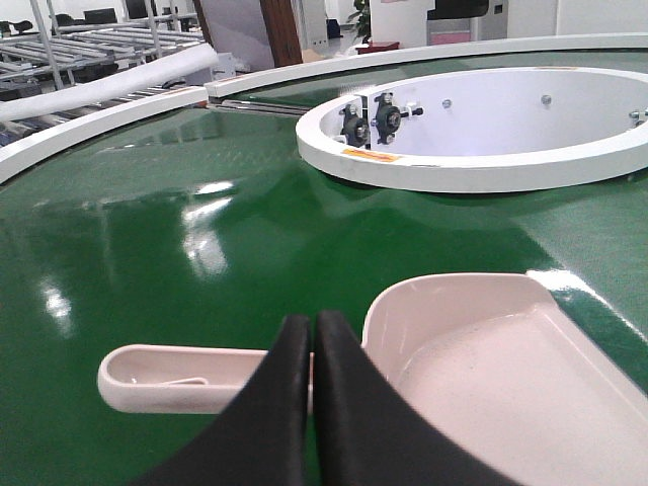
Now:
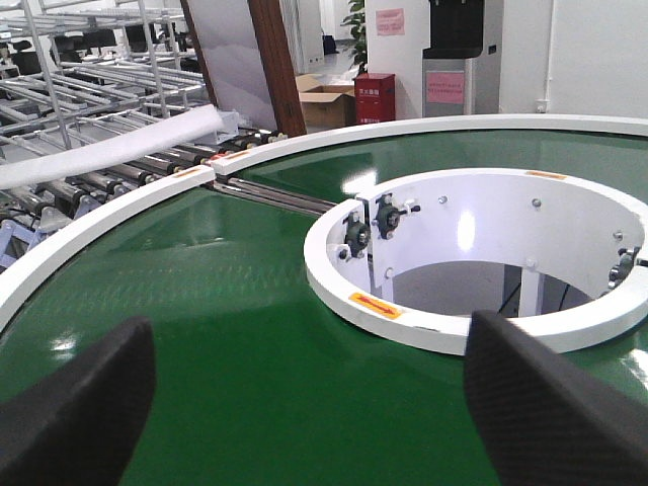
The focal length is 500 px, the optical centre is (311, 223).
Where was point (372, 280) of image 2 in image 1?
hidden
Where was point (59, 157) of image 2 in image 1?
[50, 95]
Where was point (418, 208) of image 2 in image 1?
[421, 110]
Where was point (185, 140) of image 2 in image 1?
[179, 74]
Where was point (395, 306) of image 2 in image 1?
[392, 154]
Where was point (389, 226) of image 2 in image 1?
[389, 127]
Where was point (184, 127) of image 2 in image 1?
[179, 61]
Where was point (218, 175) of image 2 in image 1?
[211, 97]
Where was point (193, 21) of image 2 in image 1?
out of view
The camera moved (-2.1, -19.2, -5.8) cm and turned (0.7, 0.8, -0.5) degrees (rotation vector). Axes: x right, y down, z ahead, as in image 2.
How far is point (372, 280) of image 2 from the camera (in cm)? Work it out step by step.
Match in image 1: hidden, so can't triangulate
Estimated depth ~ 114.1 cm
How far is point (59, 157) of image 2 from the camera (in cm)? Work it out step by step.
Match in image 1: (50, 95)
Lens distortion: small
With the camera's turn undone = (50, 95) rotated by (-0.7, -0.8, 0.5) degrees = (43, 98)
Shift in y = 98 - 157 = -59 px
Pixels from centre = 98 - 223 = -125 px
Depth = (focal length * move down - pixels from centre * move ahead) / shift = (500 * (-19.2) - (-125) * (-5.8)) / (-59) = (-9600 - 725) / (-59) = -10325 / (-59) = 175.0 cm
